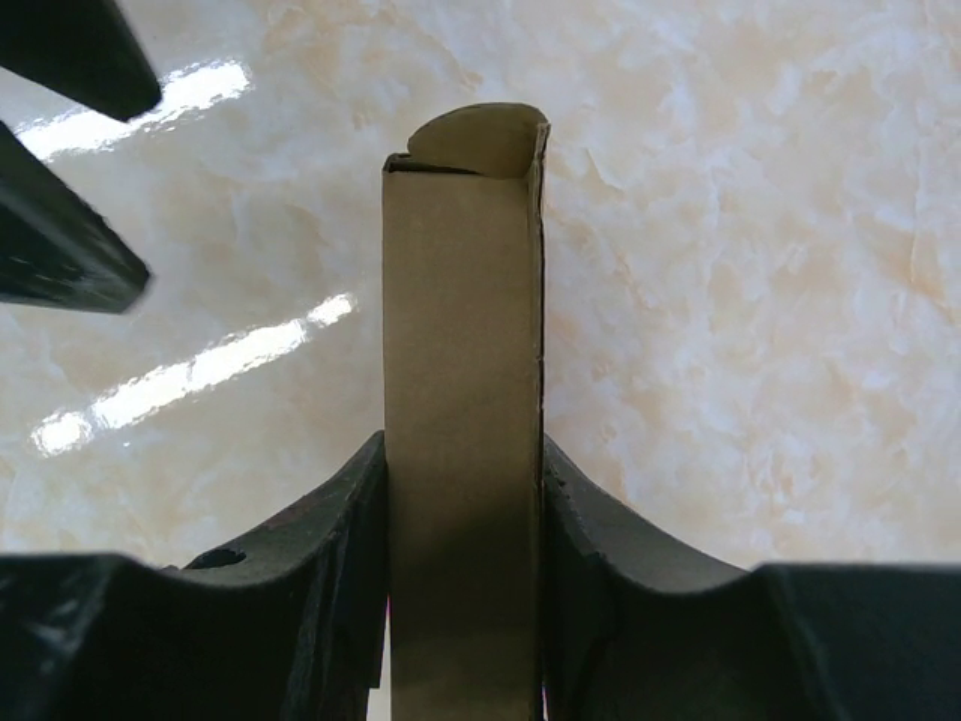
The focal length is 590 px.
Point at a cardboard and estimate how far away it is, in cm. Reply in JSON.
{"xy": [461, 194], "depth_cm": 11.6}
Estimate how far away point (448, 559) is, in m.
0.121
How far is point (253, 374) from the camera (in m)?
0.238
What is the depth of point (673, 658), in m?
0.052
